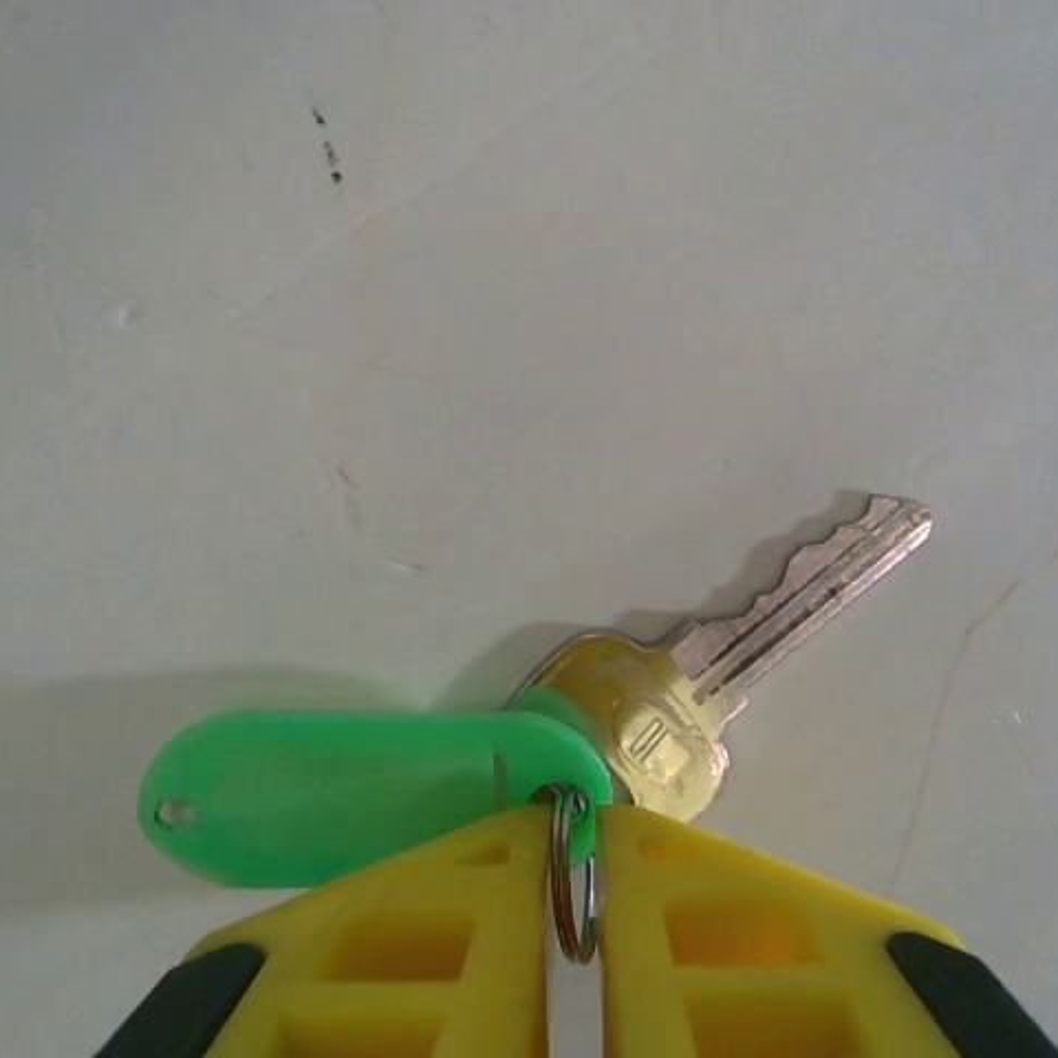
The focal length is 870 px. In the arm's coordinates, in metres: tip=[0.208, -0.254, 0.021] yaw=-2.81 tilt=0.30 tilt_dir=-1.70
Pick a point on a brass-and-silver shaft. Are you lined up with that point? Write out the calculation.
Brass-and-silver shaft: at (792, 605)
Spot straight below the gripper: (575, 850)
Error right in the image ~ 0.026 m
Error up in the image ~ 0.025 m
Image right, in the arm's axes = (cos(yaw), sin(yaw)) = (cos(-2.81), sin(-2.81)) = (-0.946, -0.326)
Image up, in the arm's axes = (-sin(yaw), cos(yaw)) = (0.326, -0.946)
Move = error right * image right + error up * image up = 0.026 * (-0.946, -0.326) + 0.025 * (0.326, -0.946) = (-0.016, -0.032) m
Target = tip + move = (0.208, -0.254) + (-0.016, -0.032) = (0.192, -0.286) m
Length of the move = sqrt((-0.016)**2 + (-0.032)**2) = 0.036 m
Lined up (within 0.02 m)? 0.036 >= 0.02, so no
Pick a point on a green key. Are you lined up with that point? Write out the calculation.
Green key: at (362, 792)
Spot straight below the gripper: (575, 850)
Error right in the image ~ -0.022 m
Error up in the image ~ 0.009 m
Image right, in the arm's axes = (cos(yaw), sin(yaw)) = (cos(-2.81), sin(-2.81)) = (-0.946, -0.326)
Image up, in the arm's axes = (-sin(yaw), cos(yaw)) = (0.326, -0.946)
Move = error right * image right + error up * image up = -0.022 * (-0.946, -0.326) + 0.009 * (0.326, -0.946) = (0.024, -0.001) m
Target = tip + move = (0.208, -0.254) + (0.024, -0.001) = (0.232, -0.255) m
Length of the move = sqrt(0.024**2 + (-0.001)**2) = 0.024 m
Lined up (within 0.02 m)? 0.024 >= 0.02, so no
